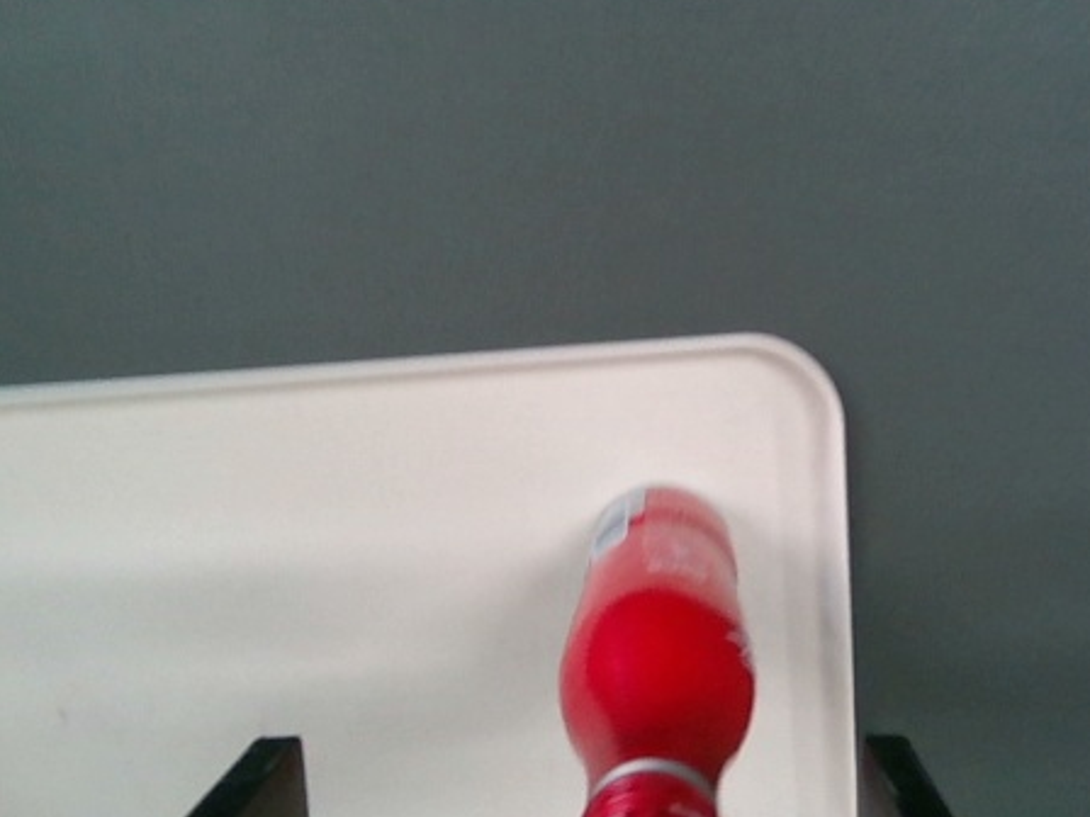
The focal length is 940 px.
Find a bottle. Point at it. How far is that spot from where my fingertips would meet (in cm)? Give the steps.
Where the fingertips would meet: pixel (572, 754), depth: about 15.5 cm
Bottle: pixel (655, 662), depth: about 21.3 cm
Ahead = object depth - fingertip depth = 21.3 - 15.5 = 5.8 cm
Right of the fingertips: about 1.5 cm
Down from the fingertips: about -0.1 cm
Total distance = sqrt(ahead^2 + right^2 + down^2) = sqrt(5.8^2 + 1.5^2 + (-0.1)^2) = 6.0 cm
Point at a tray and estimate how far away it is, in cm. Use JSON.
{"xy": [110, 582], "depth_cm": 35.0}
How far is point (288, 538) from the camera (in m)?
0.35
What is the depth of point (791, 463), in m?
0.34
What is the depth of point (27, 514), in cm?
34.7
